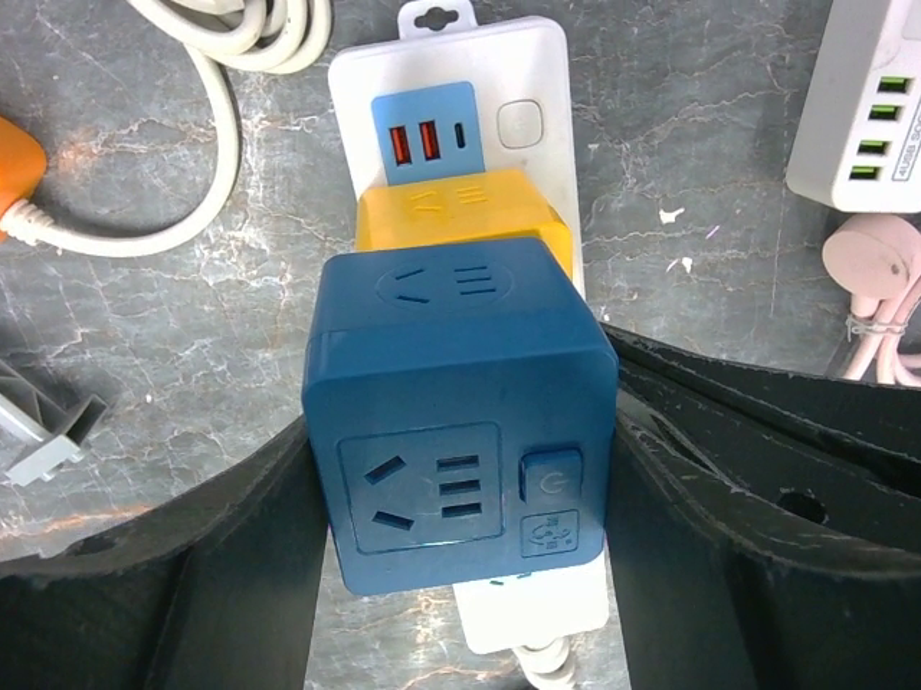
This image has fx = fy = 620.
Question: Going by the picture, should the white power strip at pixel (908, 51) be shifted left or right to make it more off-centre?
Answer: Right

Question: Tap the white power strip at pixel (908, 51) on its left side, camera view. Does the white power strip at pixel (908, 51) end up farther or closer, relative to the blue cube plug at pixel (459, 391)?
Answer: Farther

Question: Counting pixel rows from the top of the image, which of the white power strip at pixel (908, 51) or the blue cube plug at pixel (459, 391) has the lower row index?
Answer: The white power strip

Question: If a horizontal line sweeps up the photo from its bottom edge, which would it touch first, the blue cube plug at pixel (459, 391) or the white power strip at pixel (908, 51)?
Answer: The blue cube plug

